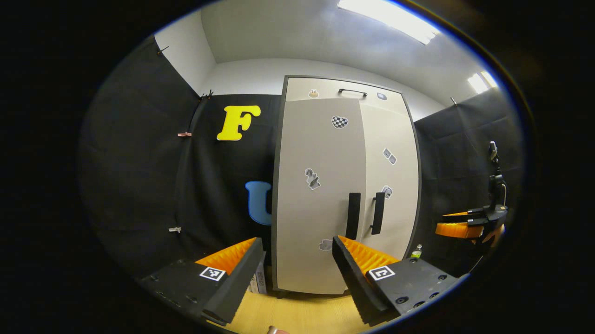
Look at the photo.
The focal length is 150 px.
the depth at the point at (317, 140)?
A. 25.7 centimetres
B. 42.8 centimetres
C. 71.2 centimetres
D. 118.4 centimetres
B.
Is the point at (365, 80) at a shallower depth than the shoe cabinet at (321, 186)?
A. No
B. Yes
A.
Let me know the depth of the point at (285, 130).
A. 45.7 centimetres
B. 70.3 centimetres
A.
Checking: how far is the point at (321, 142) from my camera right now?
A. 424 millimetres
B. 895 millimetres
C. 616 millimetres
A.
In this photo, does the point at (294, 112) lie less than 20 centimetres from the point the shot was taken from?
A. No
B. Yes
A.
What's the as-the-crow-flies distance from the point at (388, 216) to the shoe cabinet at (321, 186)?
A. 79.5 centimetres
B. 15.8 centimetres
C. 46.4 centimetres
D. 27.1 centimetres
D.
